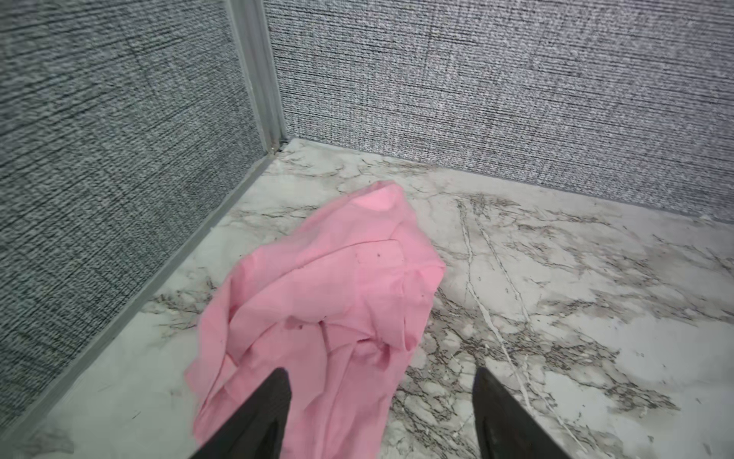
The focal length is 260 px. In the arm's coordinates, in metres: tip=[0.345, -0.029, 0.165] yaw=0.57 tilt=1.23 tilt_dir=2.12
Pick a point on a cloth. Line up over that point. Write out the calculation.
Cloth: pixel (330, 309)
Going straight down, the gripper lands at: (360, 446)
Gap right in the image: about -0.032 m
Gap up in the image: about 0.089 m
Image right, in the arm's axes = (cos(yaw), sin(yaw)) = (cos(0.57), sin(0.57)) = (0.842, 0.540)
Image up, in the arm's axes = (-sin(yaw), cos(yaw)) = (-0.540, 0.842)
Move = gap right * image right + gap up * image up = -0.032 * (0.842, 0.540) + 0.089 * (-0.540, 0.842) = (-0.075, 0.058) m
Goal = tip + move = (0.345, -0.029) + (-0.075, 0.058) = (0.270, 0.029) m
Distance to move = sqrt((-0.075)^2 + 0.058^2) = 0.095 m
Already lined up (within 0.02 m)? 0.095 >= 0.02, so no
